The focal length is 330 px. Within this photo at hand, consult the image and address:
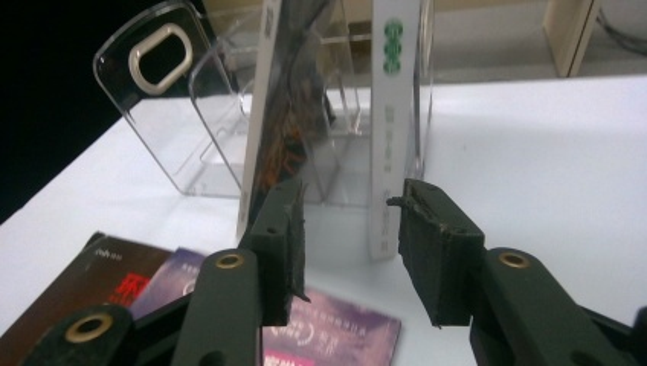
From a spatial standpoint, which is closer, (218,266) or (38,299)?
(218,266)

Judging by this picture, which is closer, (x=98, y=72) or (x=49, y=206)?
(x=98, y=72)

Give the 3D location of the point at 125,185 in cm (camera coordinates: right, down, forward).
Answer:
(-22.3, 0.2, 37.3)

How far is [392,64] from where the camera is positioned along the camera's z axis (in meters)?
0.13

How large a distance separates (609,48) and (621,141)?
66.71 inches

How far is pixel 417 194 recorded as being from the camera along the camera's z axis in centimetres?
9.0

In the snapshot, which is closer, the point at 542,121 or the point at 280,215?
the point at 280,215

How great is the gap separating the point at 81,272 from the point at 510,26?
7.214 feet

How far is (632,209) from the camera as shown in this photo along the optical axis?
0.728 feet

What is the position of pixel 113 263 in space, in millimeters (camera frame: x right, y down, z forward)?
(-182, 69, 286)

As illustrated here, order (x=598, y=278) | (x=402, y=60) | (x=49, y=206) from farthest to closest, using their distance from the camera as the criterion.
(x=49, y=206) → (x=598, y=278) → (x=402, y=60)

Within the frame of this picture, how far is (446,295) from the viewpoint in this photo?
74mm

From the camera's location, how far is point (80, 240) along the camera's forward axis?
1.060 feet

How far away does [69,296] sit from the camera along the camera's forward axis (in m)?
0.27

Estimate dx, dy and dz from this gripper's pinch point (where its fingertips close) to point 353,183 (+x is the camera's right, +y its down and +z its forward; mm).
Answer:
(17, -6, 180)

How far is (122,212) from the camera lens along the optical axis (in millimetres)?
338

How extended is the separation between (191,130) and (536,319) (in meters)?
0.35

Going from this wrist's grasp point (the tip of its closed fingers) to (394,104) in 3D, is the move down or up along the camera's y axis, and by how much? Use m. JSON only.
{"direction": "up", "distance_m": 0.041}

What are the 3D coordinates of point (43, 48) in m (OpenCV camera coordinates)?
(-0.920, -0.447, 1.084)

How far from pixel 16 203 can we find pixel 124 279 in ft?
3.80

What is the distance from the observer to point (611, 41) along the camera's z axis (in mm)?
1506

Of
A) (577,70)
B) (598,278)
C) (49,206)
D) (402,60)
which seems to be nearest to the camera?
(402,60)

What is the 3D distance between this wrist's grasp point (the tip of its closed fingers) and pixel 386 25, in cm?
6.7

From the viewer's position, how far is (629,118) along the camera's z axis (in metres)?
0.28

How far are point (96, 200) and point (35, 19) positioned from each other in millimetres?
1103

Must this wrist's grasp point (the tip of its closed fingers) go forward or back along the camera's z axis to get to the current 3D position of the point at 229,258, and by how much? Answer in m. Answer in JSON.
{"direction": "back", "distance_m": 0.043}

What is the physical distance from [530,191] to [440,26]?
81.83 inches
